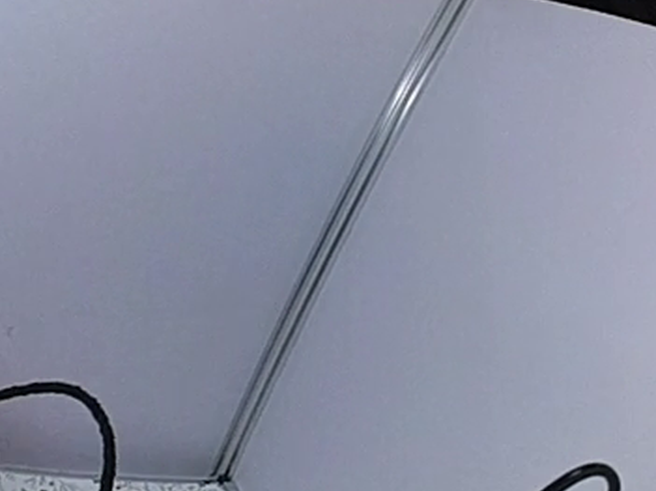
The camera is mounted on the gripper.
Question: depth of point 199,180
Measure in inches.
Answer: Close to 34.9 inches.

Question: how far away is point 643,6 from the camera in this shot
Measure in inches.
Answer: The depth is 123.8 inches.

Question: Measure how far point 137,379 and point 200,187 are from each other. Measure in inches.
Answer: About 12.7 inches.

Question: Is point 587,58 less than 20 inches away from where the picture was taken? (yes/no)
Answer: No.

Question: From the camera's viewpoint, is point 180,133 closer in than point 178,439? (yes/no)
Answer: Yes.

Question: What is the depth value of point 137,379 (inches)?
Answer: It's roughly 38.1 inches from the lens.

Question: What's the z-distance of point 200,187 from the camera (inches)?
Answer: Depth: 35.1 inches.

